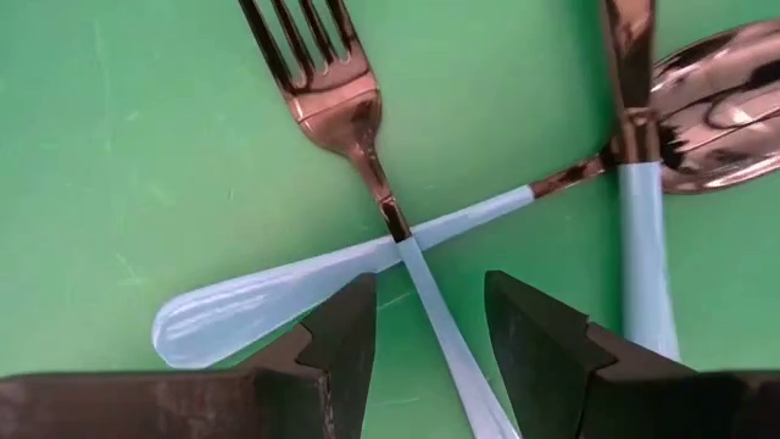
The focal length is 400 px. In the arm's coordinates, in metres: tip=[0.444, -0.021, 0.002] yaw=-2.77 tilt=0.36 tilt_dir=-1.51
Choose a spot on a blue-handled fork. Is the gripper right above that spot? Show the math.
Blue-handled fork: pixel (367, 146)
Where the gripper would land: (429, 292)
Offset right in the image ≈ -0.018 m
Offset up in the image ≈ 0.040 m
Image right, in the arm's axes = (cos(yaw), sin(yaw)) = (cos(-2.77), sin(-2.77)) = (-0.932, -0.363)
Image up, in the arm's axes = (-sin(yaw), cos(yaw)) = (0.363, -0.932)
Move = offset right × image right + offset up × image up = -0.018 × (-0.932, -0.363) + 0.040 × (0.363, -0.932) = (0.031, -0.031) m
New position = tip + move = (0.444, -0.021) + (0.031, -0.031) = (0.475, -0.052) m
Length of the move = √(0.031² + (-0.031)²) = 0.044 m
Lined up (within 0.02 m)? 0.044 ≥ 0.02, so no
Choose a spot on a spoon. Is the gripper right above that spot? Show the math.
Spoon: pixel (683, 111)
Where the gripper would land: (429, 292)
Offset right in the image ≈ 0.066 m
Offset up in the image ≈ 0.048 m
Image right, in the arm's axes = (cos(yaw), sin(yaw)) = (cos(-2.77), sin(-2.77)) = (-0.932, -0.363)
Image up, in the arm's axes = (-sin(yaw), cos(yaw)) = (0.363, -0.932)
Move = offset right × image right + offset up × image up = 0.066 × (-0.932, -0.363) + 0.048 × (0.363, -0.932) = (-0.044, -0.069) m
New position = tip + move = (0.444, -0.021) + (-0.044, -0.069) = (0.400, -0.090) m
Length of the move = √((-0.044)² + (-0.069)²) = 0.082 m
Lined up (within 0.02 m)? 0.082 ≥ 0.02, so no
